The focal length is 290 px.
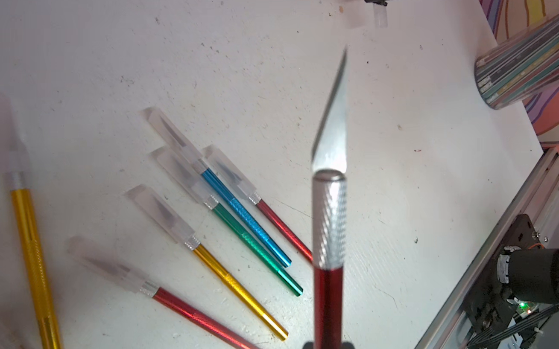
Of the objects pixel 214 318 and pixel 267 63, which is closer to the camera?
pixel 214 318

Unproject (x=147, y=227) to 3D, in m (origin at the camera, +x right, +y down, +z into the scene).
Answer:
(-0.084, 0.033, 0.201)

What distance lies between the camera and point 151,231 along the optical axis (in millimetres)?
201

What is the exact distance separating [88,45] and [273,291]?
0.658 ft

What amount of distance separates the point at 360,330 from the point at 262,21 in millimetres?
274

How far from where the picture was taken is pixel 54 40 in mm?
208

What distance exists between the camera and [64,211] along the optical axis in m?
0.19

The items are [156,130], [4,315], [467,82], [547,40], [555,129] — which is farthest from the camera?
[555,129]

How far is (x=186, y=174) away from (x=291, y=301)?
0.393 feet

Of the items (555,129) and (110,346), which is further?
(555,129)

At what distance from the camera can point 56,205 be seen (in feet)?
0.62

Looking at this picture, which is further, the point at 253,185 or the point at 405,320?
the point at 405,320

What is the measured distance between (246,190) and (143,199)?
0.220 ft

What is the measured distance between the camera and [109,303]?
0.18m

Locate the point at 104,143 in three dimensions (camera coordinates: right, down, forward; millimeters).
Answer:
(-108, -17, 205)

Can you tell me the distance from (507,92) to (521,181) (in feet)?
0.44

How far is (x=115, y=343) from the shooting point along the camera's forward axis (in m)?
0.18

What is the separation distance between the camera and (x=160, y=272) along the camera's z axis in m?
0.20

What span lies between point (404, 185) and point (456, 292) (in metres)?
0.14

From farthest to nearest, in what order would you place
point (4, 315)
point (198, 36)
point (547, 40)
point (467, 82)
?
point (467, 82) > point (547, 40) > point (198, 36) > point (4, 315)

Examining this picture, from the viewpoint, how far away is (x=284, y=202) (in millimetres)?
241

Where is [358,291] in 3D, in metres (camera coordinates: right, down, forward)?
(0.073, 0.101, 0.249)

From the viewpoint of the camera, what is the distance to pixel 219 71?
24.5 cm
